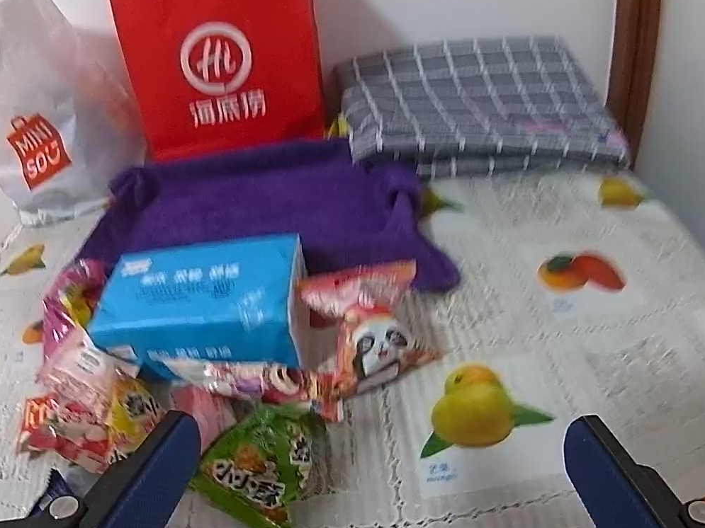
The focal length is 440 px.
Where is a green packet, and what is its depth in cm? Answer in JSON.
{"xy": [264, 463], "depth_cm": 20.5}
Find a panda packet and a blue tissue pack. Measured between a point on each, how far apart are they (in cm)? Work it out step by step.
Panda packet: at (378, 348), depth ≈ 26.2 cm
Blue tissue pack: at (221, 300), depth ≈ 27.0 cm
Difference across the image ≈ 10.6 cm
Depth difference = 27.0 − 26.2 = 0.8 cm
Total distance = √(difference across the image² + depth difference²) = √(10.6² + 0.8²) = 10.6 cm
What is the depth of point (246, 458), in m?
0.206
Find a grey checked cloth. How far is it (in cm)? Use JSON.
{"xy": [508, 102], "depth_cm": 51.3}
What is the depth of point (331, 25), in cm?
51.9
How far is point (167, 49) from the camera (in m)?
0.399
